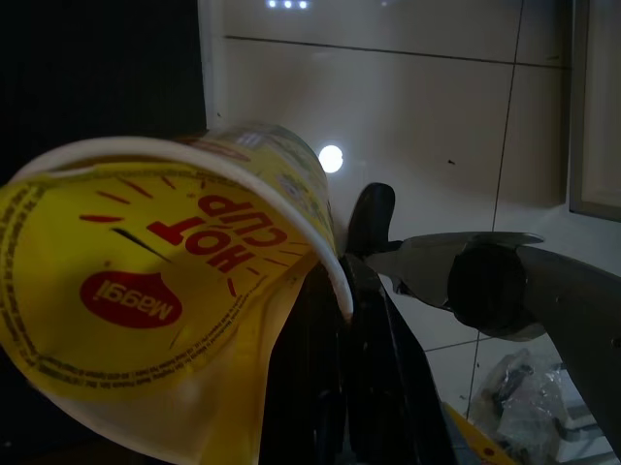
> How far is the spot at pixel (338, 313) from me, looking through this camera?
About 7.6 centimeters
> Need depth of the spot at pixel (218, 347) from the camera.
About 12.9 centimeters
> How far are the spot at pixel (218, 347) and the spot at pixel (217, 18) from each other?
About 54.9 centimeters
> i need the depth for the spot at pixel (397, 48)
About 64.3 centimeters
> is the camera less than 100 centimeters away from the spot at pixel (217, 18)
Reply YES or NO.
YES
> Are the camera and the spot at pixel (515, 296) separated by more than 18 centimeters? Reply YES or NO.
YES
